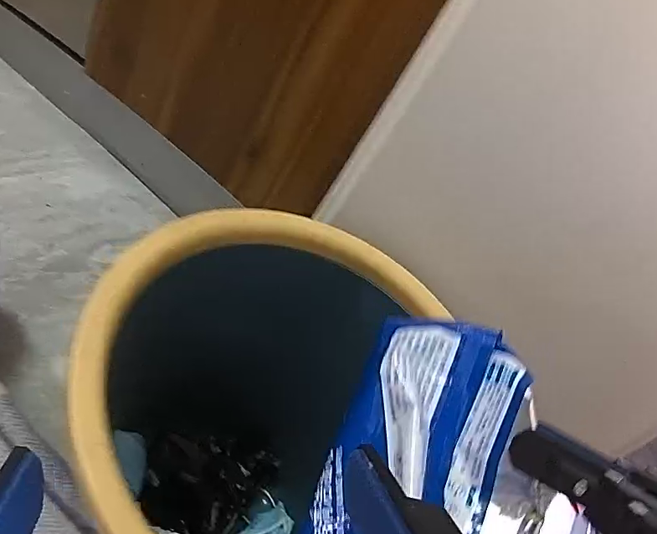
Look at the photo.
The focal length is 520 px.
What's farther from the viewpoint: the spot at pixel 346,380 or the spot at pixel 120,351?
The spot at pixel 346,380.
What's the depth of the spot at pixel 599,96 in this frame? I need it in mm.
271 mm.
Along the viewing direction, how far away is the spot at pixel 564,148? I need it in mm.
295 mm.
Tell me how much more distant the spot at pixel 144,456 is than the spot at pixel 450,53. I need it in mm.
58 mm.
